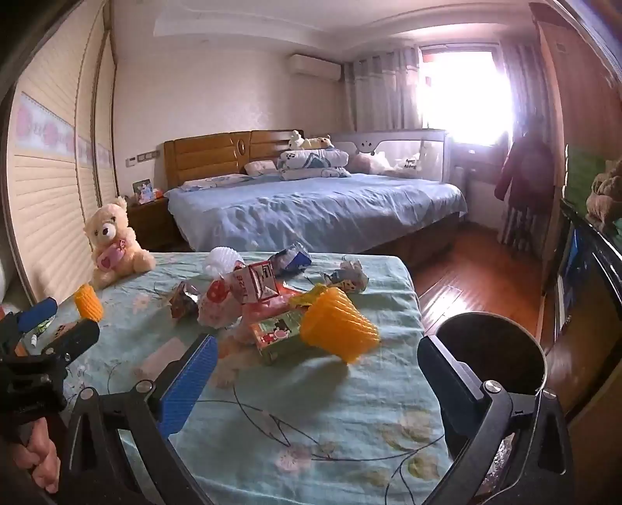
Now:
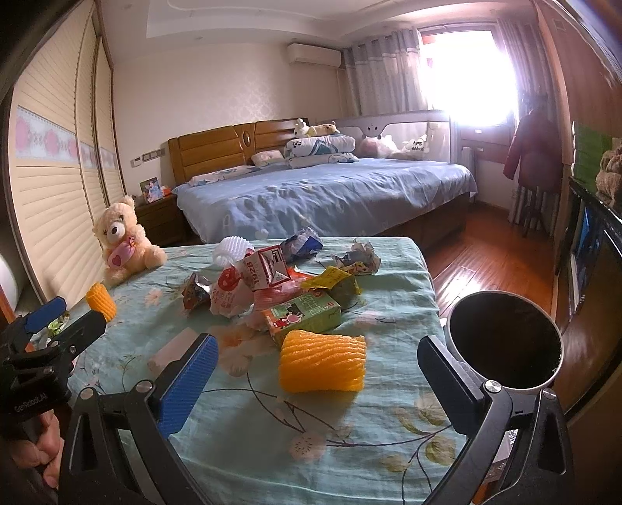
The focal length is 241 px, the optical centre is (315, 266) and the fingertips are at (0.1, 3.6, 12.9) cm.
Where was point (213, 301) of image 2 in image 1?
[201, 312]
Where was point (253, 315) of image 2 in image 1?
[241, 328]
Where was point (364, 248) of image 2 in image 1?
[352, 266]
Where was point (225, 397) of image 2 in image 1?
[212, 409]
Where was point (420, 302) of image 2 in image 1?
[405, 322]
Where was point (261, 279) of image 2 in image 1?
[250, 293]
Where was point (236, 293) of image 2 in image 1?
[225, 305]
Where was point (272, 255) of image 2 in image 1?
[262, 270]
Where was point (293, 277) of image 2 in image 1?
[281, 293]
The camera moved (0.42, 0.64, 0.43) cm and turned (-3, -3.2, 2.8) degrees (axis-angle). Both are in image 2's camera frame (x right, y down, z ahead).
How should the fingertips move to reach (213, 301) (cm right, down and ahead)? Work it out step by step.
Match in image 1: (201, 312)
Lens distortion: small
Without the rotation = (201, 312) rotated by (3, 3.2, -2.8) degrees = (220, 303)
Shift in x = 220 - 213 = 7 px, too small to triangulate
Estimated depth ≈ 31.0 cm
Right of the camera ≈ -14.1 cm
Down from the camera ≈ 4.8 cm
From the fingertips = (right, down, depth) - fingertips = (-14.1, 4.8, 31.0) - (0.1, 3.6, 12.9) = (-14.2, 1.2, 18.1) cm
Would the fingertips close on that exact spot? no
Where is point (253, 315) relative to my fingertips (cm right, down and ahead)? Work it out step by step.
Match in image 1: (241, 328)
Lens distortion: small
Without the rotation = (241, 328) rotated by (3, 3.2, -2.8) degrees = (259, 317)
Shift in x = 259 - 253 = 6 px, too small to triangulate
Estimated depth ≈ 29.1 cm
Right of the camera ≈ -7.8 cm
Down from the camera ≈ 6.1 cm
From the fingertips = (right, down, depth) - fingertips = (-7.8, 6.1, 29.1) - (0.1, 3.6, 12.9) = (-7.9, 2.5, 16.2) cm
Would the fingertips close on that exact spot? no
